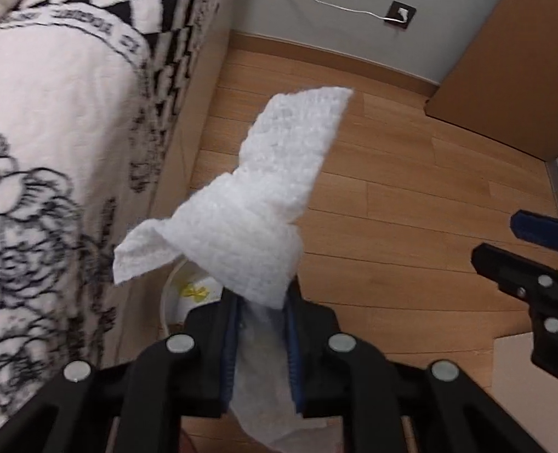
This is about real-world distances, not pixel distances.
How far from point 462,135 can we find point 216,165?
959 mm

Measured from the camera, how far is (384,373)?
0.217 ft

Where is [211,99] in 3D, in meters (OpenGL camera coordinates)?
(-0.202, 0.385, -0.958)

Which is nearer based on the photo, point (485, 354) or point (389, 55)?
point (485, 354)

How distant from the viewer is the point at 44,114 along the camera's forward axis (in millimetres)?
179

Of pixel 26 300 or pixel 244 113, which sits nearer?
pixel 26 300

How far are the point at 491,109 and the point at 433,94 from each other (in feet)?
0.827

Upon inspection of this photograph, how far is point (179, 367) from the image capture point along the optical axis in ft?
0.231

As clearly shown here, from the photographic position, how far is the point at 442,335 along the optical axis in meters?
0.862

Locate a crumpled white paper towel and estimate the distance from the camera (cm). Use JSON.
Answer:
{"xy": [257, 213], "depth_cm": 10.1}

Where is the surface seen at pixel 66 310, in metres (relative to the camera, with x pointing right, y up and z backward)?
(-0.143, -0.061, -0.192)

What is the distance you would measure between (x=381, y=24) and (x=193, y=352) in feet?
3.784

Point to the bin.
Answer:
(176, 295)

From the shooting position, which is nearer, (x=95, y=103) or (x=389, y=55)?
(x=95, y=103)

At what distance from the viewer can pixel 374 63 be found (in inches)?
42.88

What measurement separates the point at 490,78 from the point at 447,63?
18.1 cm

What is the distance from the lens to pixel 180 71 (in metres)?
0.400

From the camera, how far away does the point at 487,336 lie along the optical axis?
890 mm

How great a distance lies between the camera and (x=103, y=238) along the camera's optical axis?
0.247m
